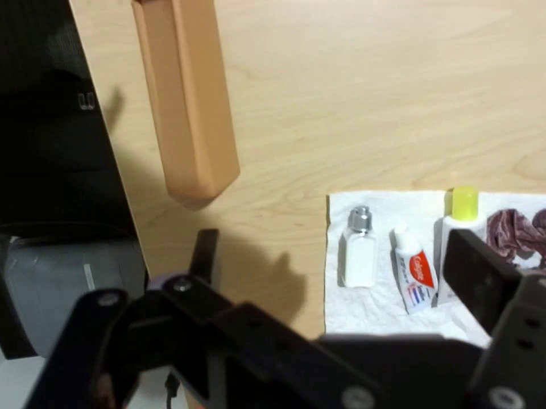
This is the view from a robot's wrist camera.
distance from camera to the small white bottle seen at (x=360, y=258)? 42.2 centimetres
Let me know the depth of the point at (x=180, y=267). 42.2 centimetres
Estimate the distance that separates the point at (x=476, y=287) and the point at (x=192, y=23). 26.0 centimetres
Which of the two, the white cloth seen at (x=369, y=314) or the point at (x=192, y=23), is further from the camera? the white cloth seen at (x=369, y=314)
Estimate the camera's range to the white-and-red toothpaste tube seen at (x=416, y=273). 41.4 centimetres
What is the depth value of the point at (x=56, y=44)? 99.6 centimetres
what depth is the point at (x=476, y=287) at 14.2 centimetres
